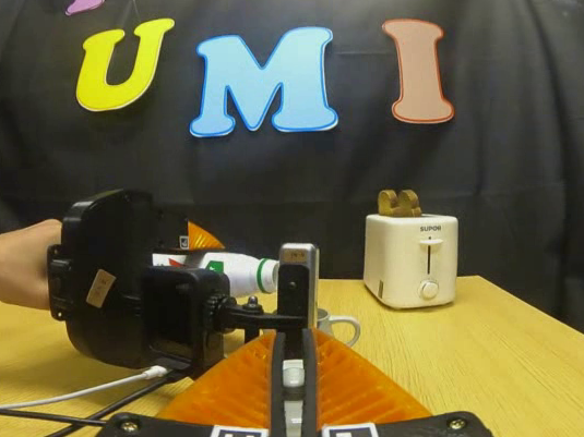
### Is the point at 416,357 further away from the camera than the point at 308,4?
no

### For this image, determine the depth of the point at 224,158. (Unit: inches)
roughly 30.9 inches

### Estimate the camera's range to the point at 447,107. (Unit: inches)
roughly 28.2 inches

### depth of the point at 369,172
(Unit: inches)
roughly 29.9 inches

